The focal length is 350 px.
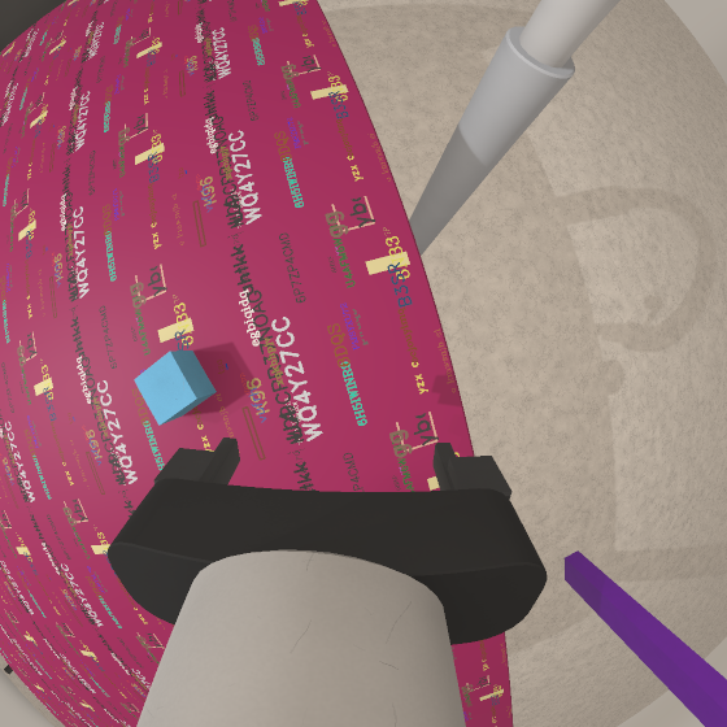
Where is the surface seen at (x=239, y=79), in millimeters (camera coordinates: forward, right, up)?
(248, -122, 278)

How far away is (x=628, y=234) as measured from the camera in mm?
1208

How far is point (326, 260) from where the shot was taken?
0.26 metres

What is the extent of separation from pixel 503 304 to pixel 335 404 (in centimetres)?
109.1

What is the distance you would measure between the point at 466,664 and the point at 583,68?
2442mm

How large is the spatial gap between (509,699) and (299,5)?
3.030ft

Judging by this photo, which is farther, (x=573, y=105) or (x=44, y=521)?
(x=573, y=105)

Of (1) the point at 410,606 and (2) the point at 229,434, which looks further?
(2) the point at 229,434

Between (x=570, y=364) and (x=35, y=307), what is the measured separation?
1.51 meters

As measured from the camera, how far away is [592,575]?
1.06m

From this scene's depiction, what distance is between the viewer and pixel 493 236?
117.6cm

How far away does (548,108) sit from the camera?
116.6 centimetres

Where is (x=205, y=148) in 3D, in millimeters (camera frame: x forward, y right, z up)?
(251, -142, 193)

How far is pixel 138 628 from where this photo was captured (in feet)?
0.87

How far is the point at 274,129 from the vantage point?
0.831 ft

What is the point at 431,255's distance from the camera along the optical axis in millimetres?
1168

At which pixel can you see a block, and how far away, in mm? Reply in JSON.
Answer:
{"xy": [174, 386], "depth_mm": 220}

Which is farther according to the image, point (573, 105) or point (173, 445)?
point (573, 105)
